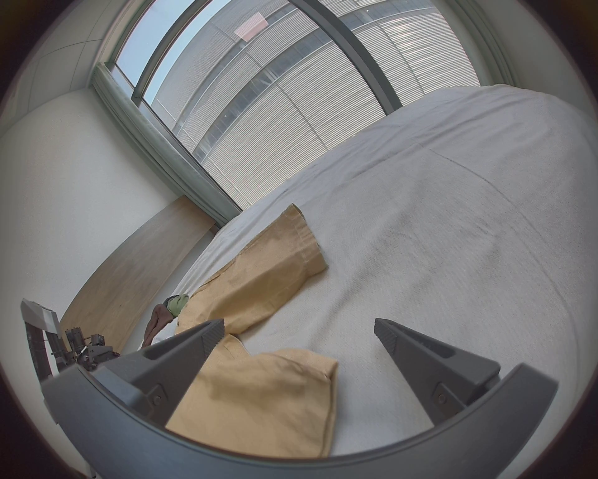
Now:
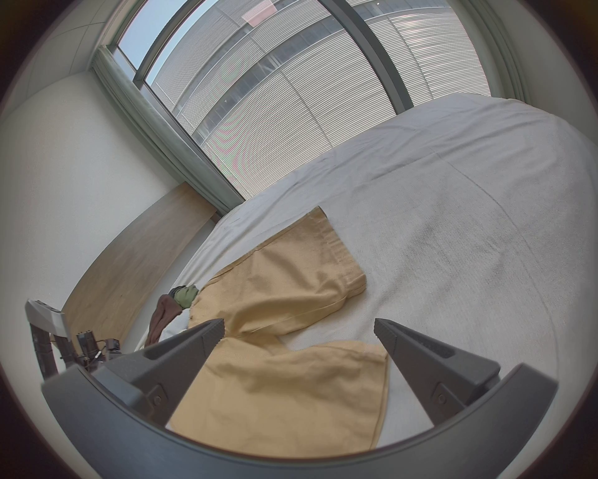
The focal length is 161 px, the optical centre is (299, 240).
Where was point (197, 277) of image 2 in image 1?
[192, 286]
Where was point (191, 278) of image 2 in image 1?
[186, 287]
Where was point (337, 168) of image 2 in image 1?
[324, 172]
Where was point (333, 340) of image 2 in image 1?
[288, 346]
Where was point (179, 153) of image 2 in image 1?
[178, 167]
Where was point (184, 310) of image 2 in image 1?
[175, 318]
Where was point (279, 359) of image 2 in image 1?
[231, 362]
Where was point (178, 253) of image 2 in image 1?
[177, 264]
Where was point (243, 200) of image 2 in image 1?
[240, 211]
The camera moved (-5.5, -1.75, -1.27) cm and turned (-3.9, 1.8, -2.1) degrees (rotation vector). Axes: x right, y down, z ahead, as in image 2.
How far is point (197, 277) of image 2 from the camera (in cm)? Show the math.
In image 1: (192, 286)
Lens distortion: too large to triangulate
Depth ≈ 61.9 cm
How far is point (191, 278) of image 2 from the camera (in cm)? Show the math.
In image 1: (186, 287)
Lens distortion: too large to triangulate
Depth ≈ 67.6 cm
